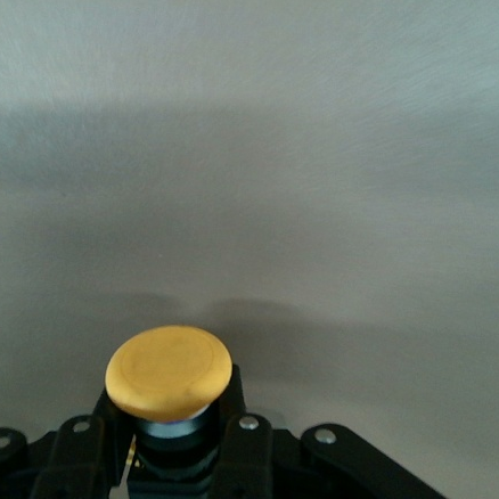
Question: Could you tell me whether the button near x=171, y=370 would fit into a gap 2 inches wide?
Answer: yes

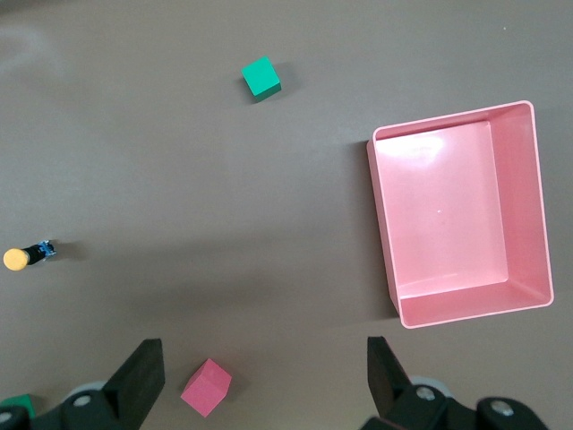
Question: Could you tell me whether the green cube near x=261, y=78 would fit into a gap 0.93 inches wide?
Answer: no

